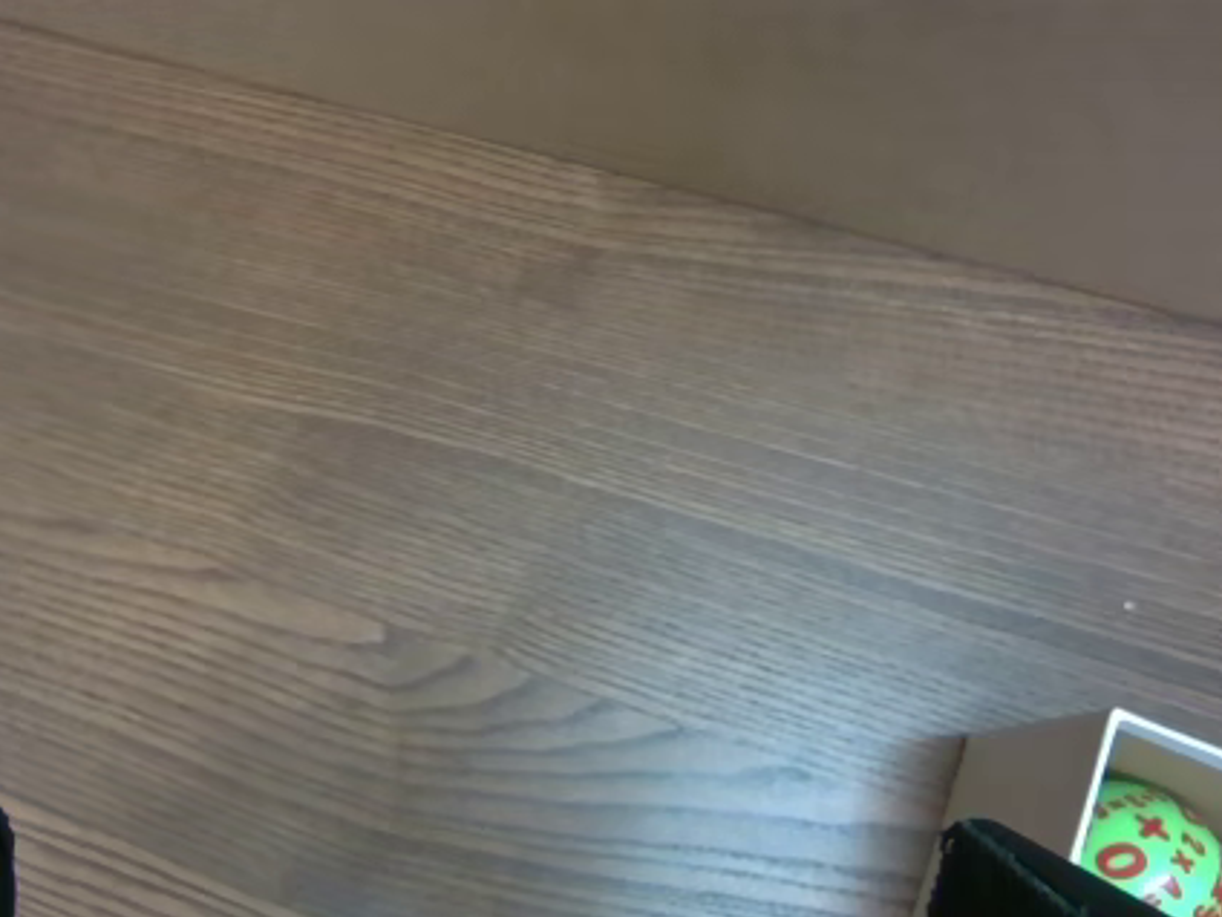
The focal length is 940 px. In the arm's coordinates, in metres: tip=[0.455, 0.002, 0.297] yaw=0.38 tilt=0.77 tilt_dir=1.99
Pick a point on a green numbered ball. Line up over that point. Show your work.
Green numbered ball: at (1151, 846)
Where the gripper would land: (510, 835)
Error right in the image ≈ 0.215 m
Error up in the image ≈ -0.002 m
Image right, in the arm's axes = (cos(yaw), sin(yaw)) = (cos(0.38), sin(0.38)) = (0.929, 0.371)
Image up, in the arm's axes = (-sin(yaw), cos(yaw)) = (-0.371, 0.929)
Move = error right · image right + error up · image up = 0.215 · (0.929, 0.371) + (-0.002) · (-0.371, 0.929) = (0.200, 0.078) m
New position = tip + move = (0.455, 0.002) + (0.200, 0.078) = (0.655, 0.080) m
Distance to move = √(0.200² + 0.078²) = 0.215 m
Lined up before moving (within 0.02 m)? 0.215 ≥ 0.02, so no
